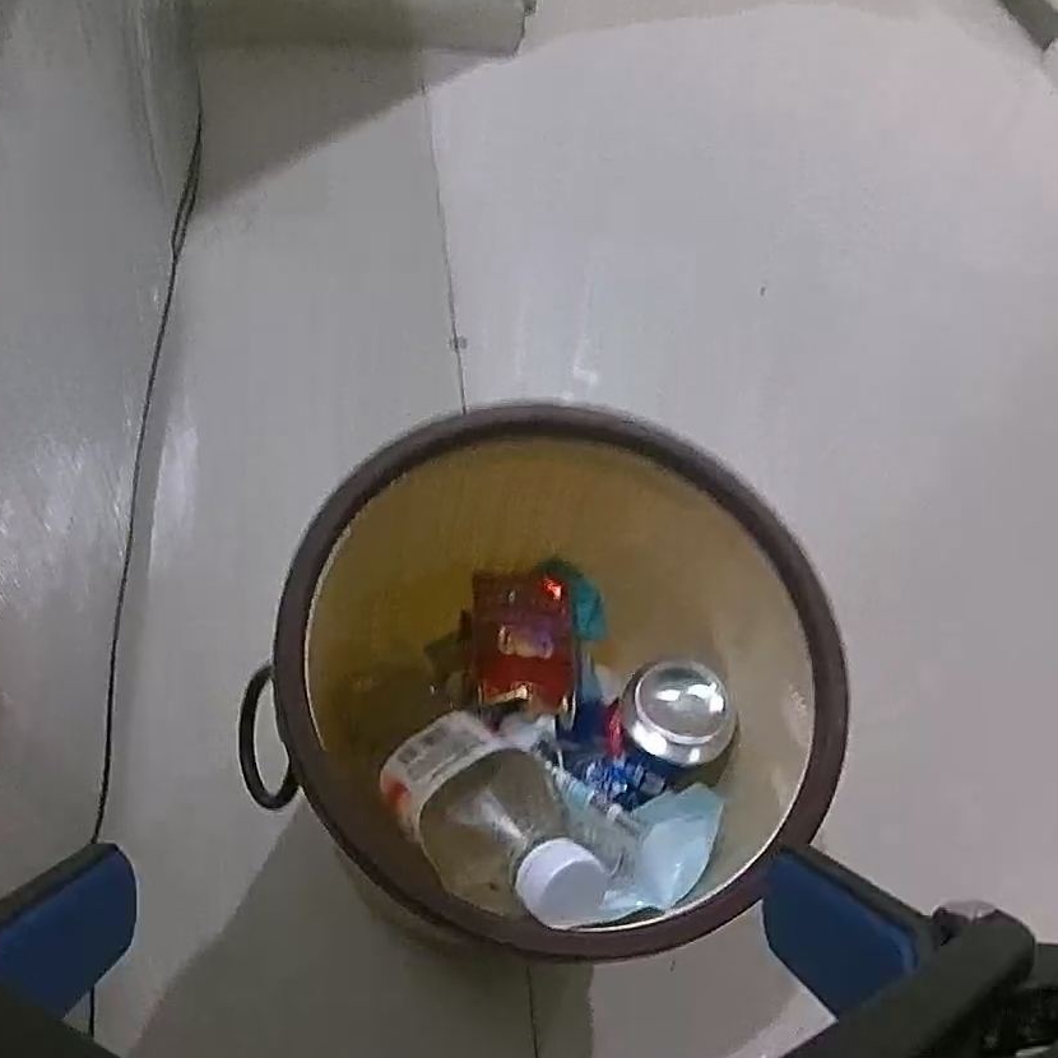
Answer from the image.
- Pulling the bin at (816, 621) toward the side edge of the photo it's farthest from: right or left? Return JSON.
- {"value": "left"}
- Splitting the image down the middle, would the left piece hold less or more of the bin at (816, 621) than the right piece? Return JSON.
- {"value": "less"}
